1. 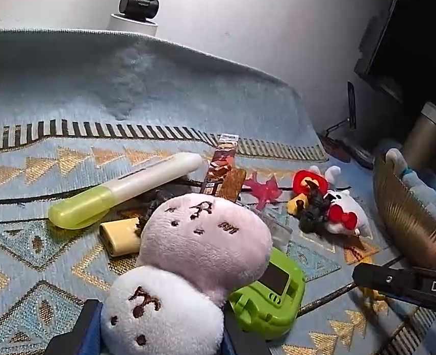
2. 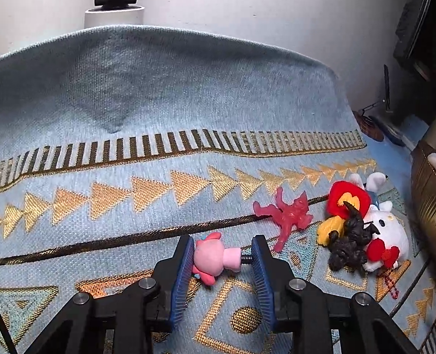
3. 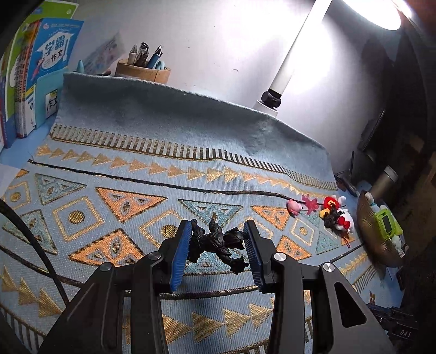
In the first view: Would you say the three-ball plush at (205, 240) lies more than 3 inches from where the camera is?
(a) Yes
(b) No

a

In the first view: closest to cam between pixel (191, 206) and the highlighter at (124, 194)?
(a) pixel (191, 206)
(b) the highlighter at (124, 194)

a

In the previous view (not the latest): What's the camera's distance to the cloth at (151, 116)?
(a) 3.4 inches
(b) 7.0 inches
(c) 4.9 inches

b

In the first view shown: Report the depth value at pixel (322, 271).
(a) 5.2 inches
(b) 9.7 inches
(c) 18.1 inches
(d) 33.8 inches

b

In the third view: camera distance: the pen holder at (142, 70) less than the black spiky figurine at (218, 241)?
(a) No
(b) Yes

a

